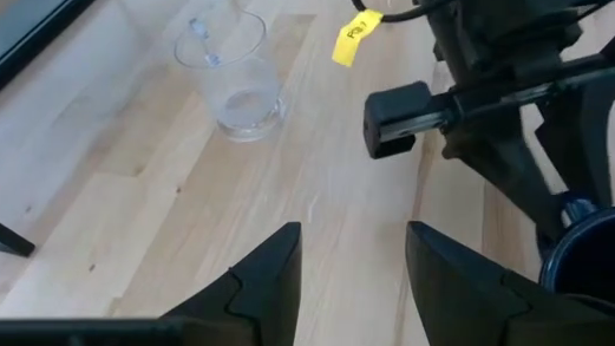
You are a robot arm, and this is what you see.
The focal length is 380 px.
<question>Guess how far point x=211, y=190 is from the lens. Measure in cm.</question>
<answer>31.6 centimeters</answer>
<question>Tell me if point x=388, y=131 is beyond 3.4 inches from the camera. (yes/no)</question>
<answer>yes</answer>
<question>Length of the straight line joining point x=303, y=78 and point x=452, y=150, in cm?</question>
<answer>19.8 centimeters</answer>
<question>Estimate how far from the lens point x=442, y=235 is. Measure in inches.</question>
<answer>3.7 inches</answer>
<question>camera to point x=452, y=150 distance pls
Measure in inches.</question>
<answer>8.9 inches</answer>
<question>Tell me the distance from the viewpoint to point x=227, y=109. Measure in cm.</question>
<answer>31.3 centimeters</answer>
